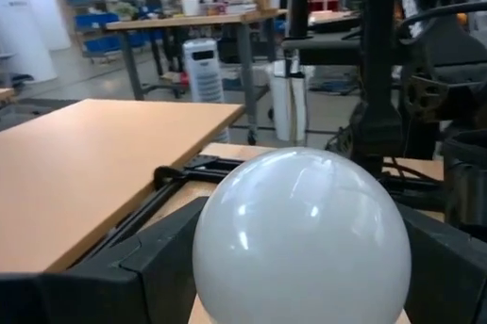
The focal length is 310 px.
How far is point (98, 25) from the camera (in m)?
4.947
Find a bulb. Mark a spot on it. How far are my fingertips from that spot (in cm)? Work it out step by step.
Where the fingertips would meet: pixel (293, 210), depth ≈ 11.0 cm
Bulb: pixel (303, 253), depth ≈ 6.9 cm
Forward = object depth - fingertip depth = 6.9 - 11.0 = -4.1 cm
Right of the fingertips ≈ -0.1 cm
Down from the fingertips ≈ 0.3 cm
Distance = √(forward² + right² + down²) = √((-4.1)² + (-0.1)² + 0.3²) = 4.1 cm
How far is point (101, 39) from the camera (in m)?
5.040
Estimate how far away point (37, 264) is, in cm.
46.6
